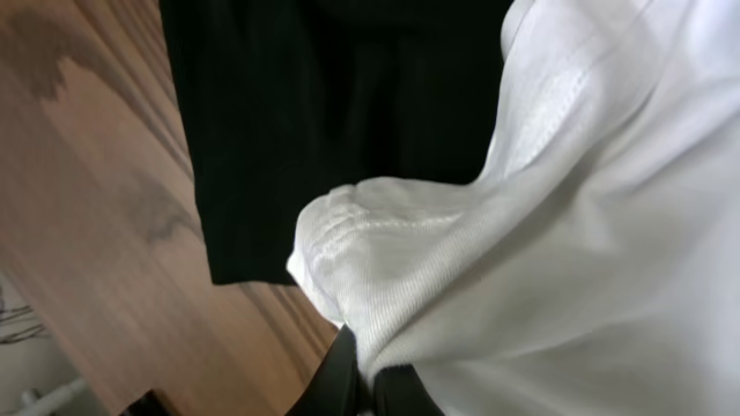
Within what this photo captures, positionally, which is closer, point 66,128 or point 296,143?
point 296,143

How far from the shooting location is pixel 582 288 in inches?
5.88

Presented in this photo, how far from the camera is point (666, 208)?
0.473ft

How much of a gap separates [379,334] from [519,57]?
113 millimetres

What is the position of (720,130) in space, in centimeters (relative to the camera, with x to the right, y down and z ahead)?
(12.6, -2.8, 13.3)

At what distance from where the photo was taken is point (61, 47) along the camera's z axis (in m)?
0.229

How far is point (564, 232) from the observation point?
0.149 meters

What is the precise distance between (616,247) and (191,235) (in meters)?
0.217

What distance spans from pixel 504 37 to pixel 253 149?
125 millimetres

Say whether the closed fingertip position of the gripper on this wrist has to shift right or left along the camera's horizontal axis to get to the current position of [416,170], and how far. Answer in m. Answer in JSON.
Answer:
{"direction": "right", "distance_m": 0.021}

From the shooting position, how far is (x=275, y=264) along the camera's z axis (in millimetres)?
203

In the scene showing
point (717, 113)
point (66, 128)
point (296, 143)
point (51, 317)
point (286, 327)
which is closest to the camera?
point (717, 113)

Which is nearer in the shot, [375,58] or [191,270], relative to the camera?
[375,58]

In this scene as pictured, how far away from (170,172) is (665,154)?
24.0 centimetres

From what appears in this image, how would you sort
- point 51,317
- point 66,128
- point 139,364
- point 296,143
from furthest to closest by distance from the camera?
point 51,317, point 139,364, point 66,128, point 296,143

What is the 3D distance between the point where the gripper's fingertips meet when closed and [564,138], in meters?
0.101

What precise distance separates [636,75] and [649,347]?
11.0cm

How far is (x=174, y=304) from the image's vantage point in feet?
0.779

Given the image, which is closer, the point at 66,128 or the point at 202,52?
the point at 202,52

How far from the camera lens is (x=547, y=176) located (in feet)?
0.449

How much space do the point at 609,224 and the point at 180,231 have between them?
0.730ft

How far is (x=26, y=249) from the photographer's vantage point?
0.276 m

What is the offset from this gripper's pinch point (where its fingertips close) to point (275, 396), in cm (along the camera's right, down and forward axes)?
(-5.6, 8.0, 13.0)

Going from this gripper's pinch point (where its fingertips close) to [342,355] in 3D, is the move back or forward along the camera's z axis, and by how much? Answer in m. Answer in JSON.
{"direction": "back", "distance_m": 0.021}

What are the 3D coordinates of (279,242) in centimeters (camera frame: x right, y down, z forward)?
(-4.8, 1.7, 19.8)

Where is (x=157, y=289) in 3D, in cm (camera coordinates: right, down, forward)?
(-13.7, 5.2, 24.0)

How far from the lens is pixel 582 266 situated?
0.488 ft
